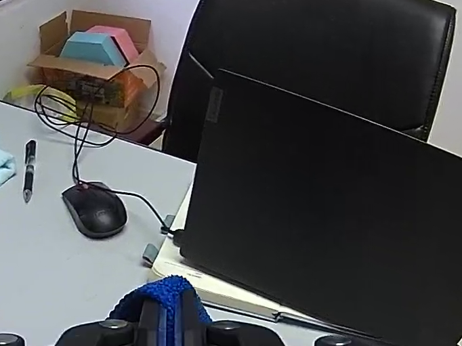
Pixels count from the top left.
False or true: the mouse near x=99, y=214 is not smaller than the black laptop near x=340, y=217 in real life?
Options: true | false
false
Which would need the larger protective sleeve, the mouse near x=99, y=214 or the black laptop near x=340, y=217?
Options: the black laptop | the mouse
the black laptop
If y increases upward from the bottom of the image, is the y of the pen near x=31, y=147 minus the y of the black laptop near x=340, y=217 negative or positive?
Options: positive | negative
positive
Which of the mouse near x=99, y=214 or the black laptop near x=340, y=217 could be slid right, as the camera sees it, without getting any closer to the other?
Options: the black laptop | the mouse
the black laptop
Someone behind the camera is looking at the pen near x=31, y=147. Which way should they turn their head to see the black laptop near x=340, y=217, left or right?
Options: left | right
right
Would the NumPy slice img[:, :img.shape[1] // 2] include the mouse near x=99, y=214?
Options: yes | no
yes
